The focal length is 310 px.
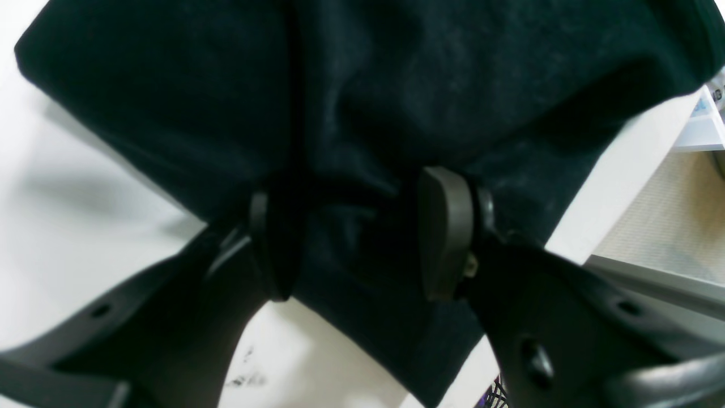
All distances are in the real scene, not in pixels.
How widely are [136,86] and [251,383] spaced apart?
11.8 centimetres

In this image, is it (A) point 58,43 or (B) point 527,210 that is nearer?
(A) point 58,43

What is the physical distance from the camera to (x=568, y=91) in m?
0.121

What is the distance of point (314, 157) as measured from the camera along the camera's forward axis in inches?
4.20

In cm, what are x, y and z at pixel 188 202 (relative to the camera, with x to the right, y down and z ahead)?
(-6.2, -0.2, 10.6)

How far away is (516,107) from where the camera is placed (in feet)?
0.389

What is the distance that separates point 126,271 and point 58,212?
31 mm

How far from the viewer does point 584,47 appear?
11.9 centimetres

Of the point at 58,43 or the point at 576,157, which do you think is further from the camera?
the point at 576,157

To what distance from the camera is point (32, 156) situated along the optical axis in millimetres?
107

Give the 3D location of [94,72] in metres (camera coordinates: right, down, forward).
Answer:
(-0.082, -0.040, 0.091)

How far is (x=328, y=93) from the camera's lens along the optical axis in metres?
0.103

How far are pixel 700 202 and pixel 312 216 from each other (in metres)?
1.705

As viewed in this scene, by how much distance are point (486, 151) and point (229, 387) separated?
142 mm

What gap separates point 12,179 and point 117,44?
0.067 meters

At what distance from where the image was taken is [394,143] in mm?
110

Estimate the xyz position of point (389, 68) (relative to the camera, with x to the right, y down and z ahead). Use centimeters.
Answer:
(0.7, -4.8, 10.7)

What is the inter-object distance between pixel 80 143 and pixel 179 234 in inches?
1.84

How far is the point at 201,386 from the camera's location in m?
0.070

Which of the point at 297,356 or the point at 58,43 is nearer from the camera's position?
the point at 58,43

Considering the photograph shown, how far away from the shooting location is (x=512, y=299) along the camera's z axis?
7.6 cm
